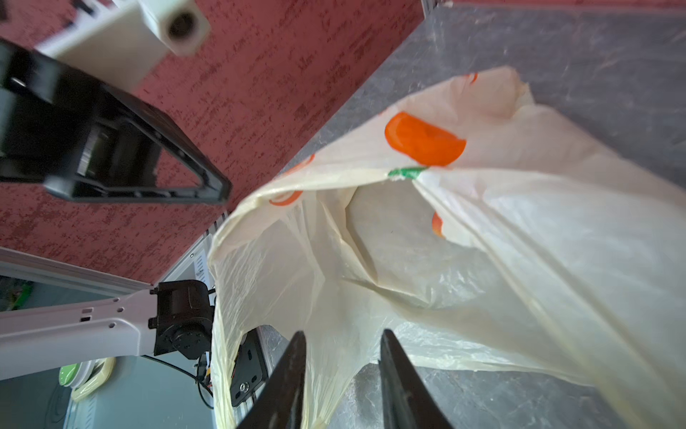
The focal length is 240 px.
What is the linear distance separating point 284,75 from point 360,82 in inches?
8.19

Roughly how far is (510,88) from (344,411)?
40.4cm

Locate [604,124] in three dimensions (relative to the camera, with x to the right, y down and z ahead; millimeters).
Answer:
(322, -96, 290)

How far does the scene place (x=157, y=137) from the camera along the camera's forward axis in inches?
5.89

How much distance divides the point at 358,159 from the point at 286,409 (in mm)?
136

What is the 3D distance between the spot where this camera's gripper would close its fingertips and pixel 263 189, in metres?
0.113

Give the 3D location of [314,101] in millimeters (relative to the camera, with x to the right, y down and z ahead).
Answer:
(-61, -254, 603)

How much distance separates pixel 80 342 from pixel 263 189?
29.1 centimetres

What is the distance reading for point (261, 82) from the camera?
20.47 inches

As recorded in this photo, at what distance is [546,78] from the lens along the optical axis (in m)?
0.354

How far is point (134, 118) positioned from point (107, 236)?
56.7 centimetres

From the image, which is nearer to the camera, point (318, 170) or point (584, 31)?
point (318, 170)

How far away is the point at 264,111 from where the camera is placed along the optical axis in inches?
21.86

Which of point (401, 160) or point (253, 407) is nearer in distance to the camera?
point (253, 407)

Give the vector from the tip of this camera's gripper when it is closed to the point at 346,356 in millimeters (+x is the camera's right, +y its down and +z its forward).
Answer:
(9, 125, 214)

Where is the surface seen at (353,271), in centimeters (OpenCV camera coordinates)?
(2.2, 8.5, 36.1)

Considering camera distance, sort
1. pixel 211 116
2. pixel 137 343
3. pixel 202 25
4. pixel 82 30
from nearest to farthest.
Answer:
pixel 82 30
pixel 202 25
pixel 137 343
pixel 211 116

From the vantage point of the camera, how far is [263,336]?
0.403 meters

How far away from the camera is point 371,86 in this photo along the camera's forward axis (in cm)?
56.2

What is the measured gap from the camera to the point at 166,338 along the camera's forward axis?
1.016 ft

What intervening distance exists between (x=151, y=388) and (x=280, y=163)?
0.527 meters

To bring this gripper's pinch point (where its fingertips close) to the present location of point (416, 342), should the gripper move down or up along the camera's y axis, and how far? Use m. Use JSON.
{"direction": "down", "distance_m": 0.097}

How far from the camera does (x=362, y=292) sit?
13.38 inches

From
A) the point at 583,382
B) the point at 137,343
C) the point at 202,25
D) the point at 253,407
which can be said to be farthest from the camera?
the point at 137,343

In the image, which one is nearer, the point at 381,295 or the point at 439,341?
the point at 439,341

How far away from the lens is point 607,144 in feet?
0.914

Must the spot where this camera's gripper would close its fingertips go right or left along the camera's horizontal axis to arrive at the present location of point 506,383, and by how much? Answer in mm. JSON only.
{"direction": "right", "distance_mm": 164}
